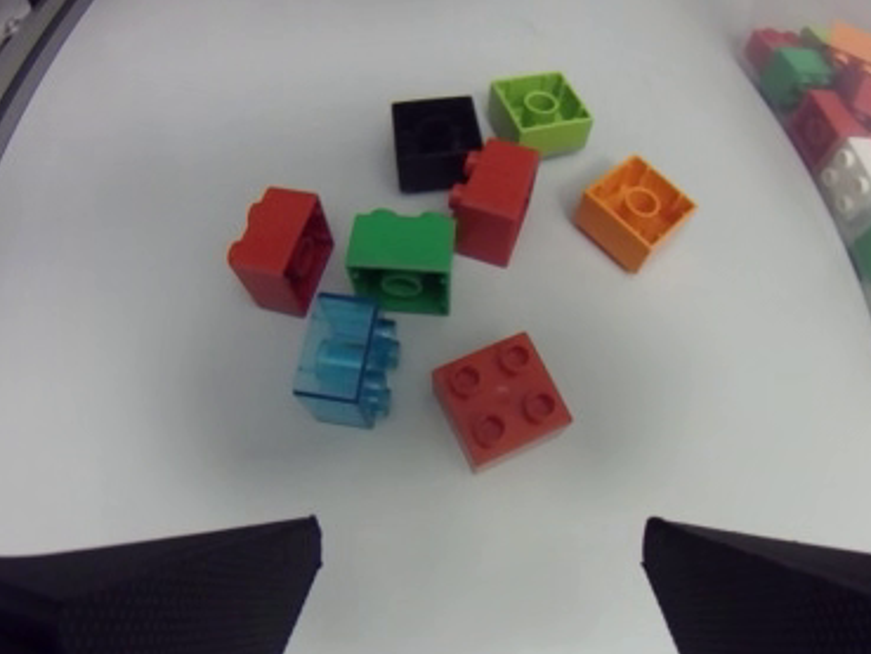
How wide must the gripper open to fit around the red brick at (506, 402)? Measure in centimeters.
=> approximately 3.2 centimeters
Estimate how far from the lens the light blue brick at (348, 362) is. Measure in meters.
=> approximately 0.144 meters
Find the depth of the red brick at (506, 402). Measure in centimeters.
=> approximately 15.6 centimeters
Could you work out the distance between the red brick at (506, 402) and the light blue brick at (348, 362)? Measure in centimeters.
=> approximately 4.7 centimeters
